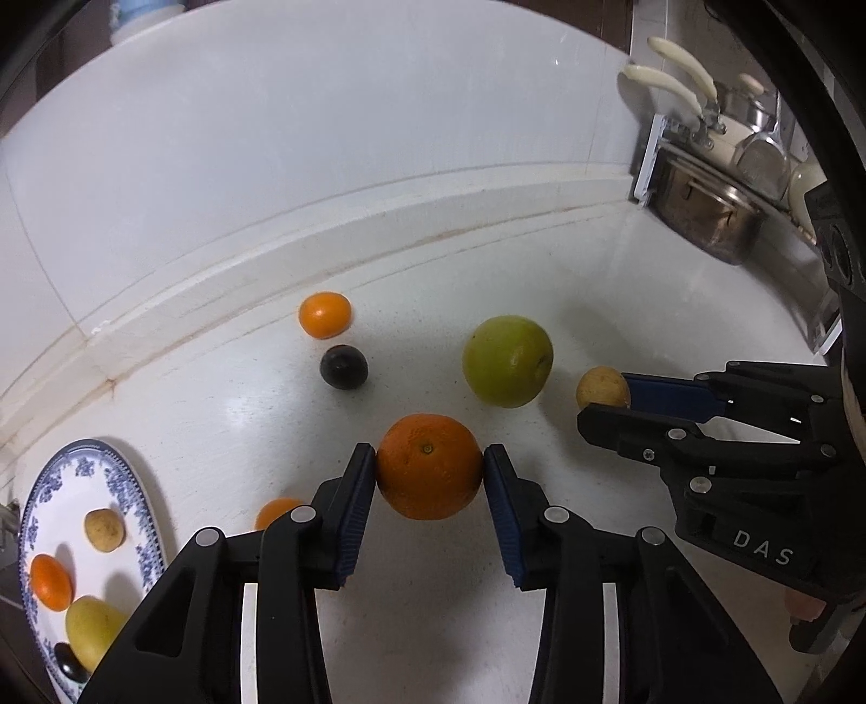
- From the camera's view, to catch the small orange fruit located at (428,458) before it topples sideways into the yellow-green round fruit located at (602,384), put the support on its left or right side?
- Right.
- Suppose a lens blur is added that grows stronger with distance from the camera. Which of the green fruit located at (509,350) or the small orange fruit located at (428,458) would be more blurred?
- The green fruit.
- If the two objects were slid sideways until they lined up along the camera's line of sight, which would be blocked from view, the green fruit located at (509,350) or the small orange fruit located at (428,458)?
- The green fruit.
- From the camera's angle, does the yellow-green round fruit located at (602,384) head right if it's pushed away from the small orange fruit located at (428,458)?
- Yes.
